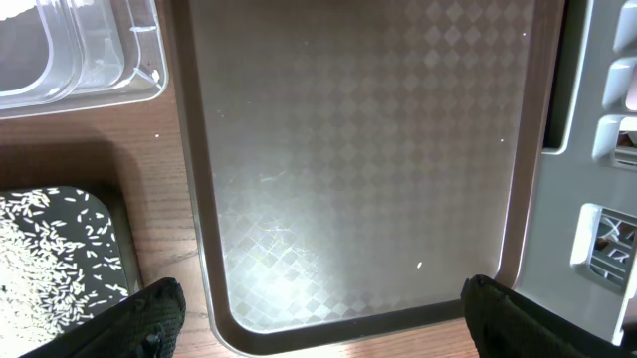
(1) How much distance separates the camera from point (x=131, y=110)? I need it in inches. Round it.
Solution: 9 inches
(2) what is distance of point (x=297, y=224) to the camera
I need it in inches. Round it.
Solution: 11 inches
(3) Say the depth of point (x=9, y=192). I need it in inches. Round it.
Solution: 9 inches
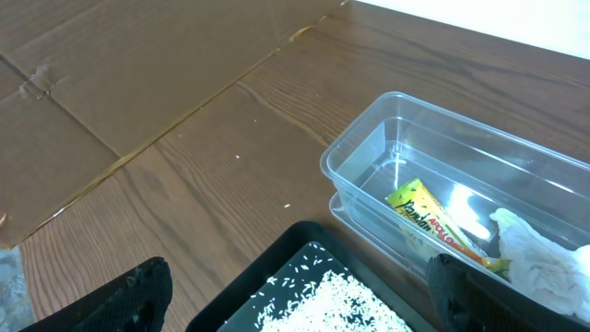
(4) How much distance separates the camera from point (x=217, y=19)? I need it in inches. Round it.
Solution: 21 inches
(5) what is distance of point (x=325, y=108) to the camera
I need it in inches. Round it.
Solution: 20 inches
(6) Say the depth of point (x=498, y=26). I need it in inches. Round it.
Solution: 20 inches
